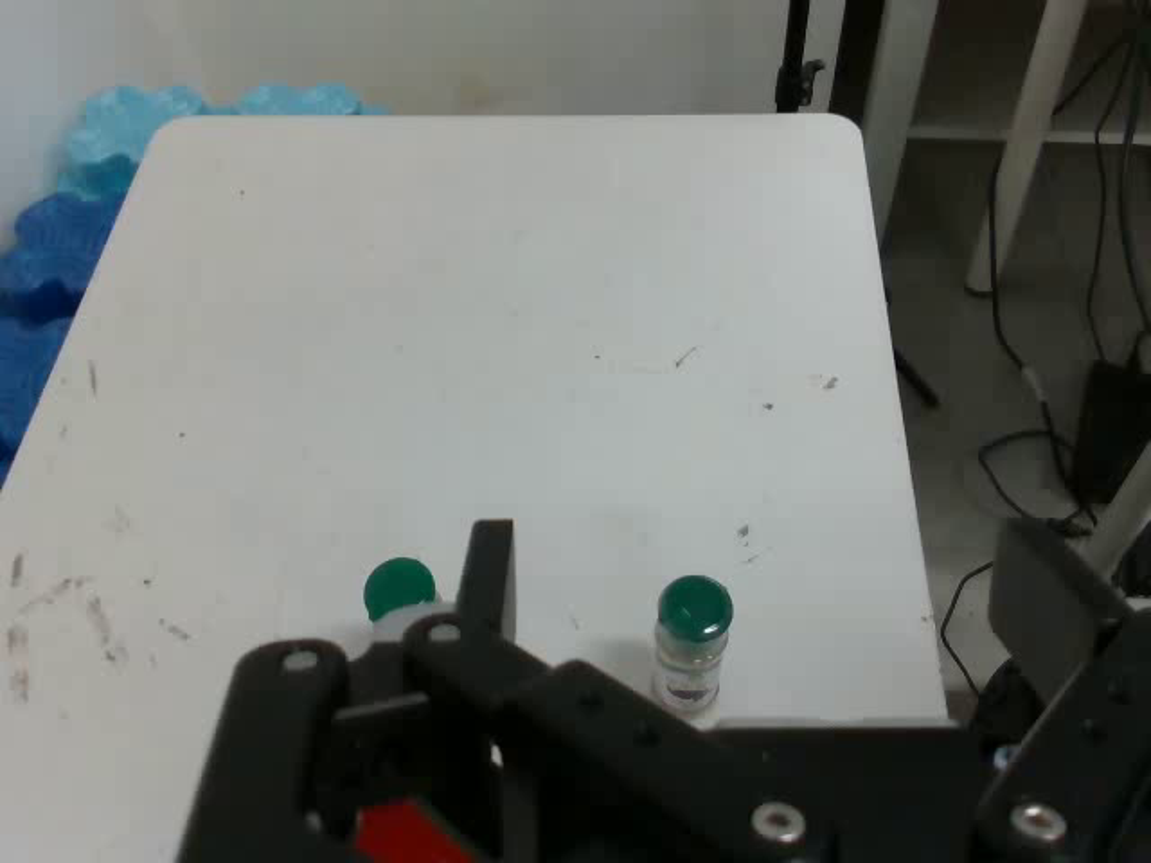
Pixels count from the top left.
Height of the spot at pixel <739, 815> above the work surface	49.1 cm
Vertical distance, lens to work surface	58.9 cm
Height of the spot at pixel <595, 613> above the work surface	0.0 cm
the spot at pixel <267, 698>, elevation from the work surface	47.5 cm
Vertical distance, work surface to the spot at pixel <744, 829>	49.2 cm
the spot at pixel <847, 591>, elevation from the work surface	0.0 cm
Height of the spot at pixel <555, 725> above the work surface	48.0 cm
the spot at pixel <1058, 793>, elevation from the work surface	48.6 cm
